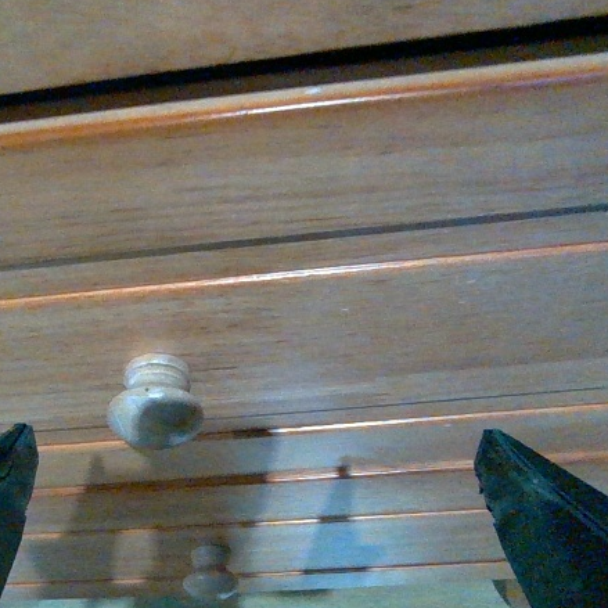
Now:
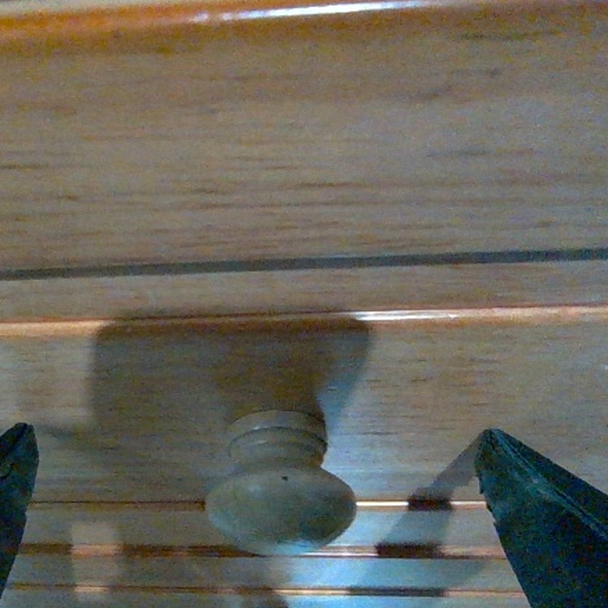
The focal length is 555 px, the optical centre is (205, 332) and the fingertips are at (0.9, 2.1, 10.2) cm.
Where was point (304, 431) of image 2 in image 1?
[169, 366]
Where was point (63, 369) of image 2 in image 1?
[9, 331]
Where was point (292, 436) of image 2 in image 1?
[161, 369]
